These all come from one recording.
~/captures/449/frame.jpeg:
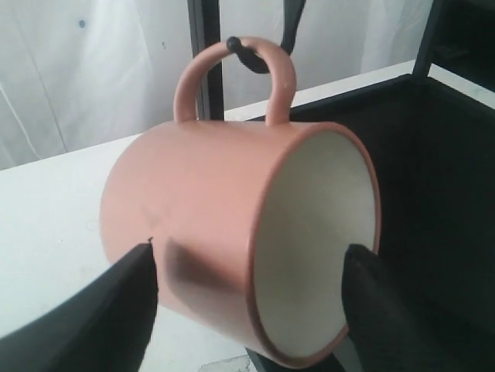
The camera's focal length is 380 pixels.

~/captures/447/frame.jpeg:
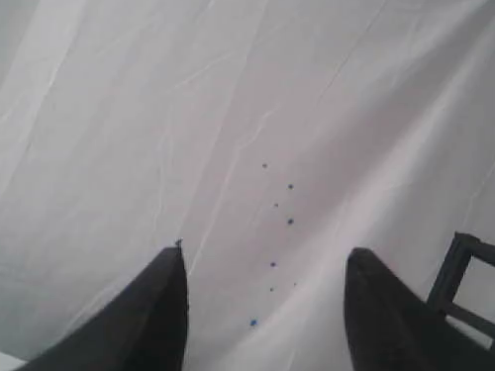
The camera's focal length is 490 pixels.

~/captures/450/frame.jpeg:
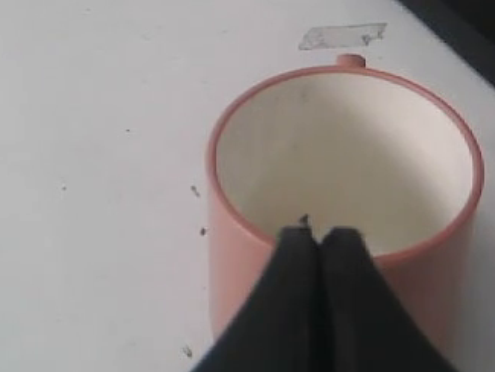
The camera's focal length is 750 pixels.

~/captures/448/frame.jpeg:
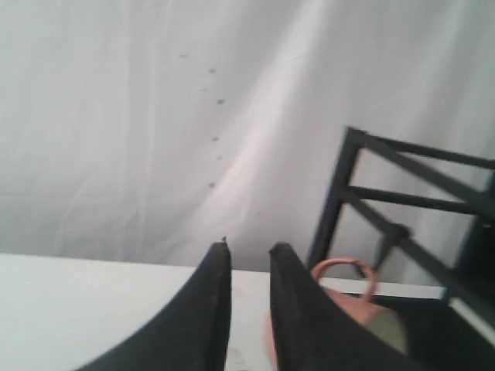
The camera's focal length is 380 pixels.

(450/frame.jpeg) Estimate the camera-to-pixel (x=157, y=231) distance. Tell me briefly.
The range from the camera to pixel (x=157, y=231) is 313 millimetres.

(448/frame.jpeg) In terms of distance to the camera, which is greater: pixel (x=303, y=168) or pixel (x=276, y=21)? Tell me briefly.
For pixel (x=303, y=168) versus pixel (x=276, y=21), the deeper object is pixel (x=303, y=168).

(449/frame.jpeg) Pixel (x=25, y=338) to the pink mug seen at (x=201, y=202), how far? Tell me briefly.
As the crow flies, pixel (x=25, y=338) to the pink mug seen at (x=201, y=202) is 61 millimetres.

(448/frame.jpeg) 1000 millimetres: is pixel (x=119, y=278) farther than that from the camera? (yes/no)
No.

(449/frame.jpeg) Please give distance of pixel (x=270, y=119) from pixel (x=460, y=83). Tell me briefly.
The direct distance between pixel (x=270, y=119) and pixel (x=460, y=83) works out to 828 millimetres.

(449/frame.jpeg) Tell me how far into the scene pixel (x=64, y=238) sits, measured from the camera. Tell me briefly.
Pixel (x=64, y=238) is at a depth of 450 millimetres.

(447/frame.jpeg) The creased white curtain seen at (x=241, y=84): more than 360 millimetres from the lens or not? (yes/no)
Yes.

